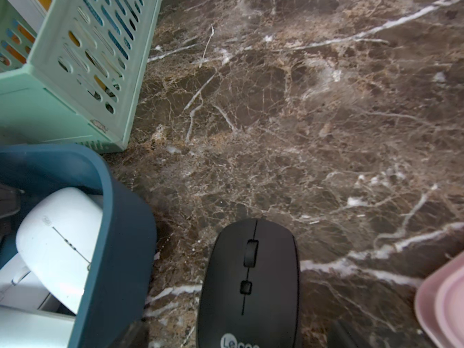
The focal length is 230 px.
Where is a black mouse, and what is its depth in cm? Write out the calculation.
Position in the image: (249, 329)
Opposite edges: (198, 313), (299, 313)
Size in the image = 299 - 198 = 101 px
Physical size ≈ 5.5 cm
Distance from the camera = focal length · physical size / size in the image = 230 · 5.5 / 101 = 12.5 cm
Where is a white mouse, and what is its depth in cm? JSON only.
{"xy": [58, 231], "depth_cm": 15.9}
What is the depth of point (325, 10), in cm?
21.1
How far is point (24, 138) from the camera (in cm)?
21.7
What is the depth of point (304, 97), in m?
0.189
